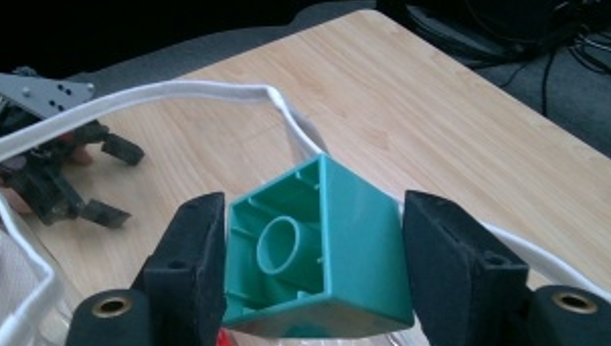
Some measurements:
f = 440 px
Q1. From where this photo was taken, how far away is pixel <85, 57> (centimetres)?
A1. 129.8 centimetres

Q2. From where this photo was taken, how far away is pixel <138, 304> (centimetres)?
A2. 6.4 centimetres

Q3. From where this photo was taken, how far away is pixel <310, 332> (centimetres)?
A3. 10.6 centimetres

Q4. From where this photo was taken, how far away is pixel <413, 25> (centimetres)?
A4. 171.1 centimetres

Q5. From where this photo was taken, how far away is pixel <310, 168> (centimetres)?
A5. 10.2 centimetres

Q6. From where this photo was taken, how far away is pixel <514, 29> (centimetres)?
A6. 158.1 centimetres

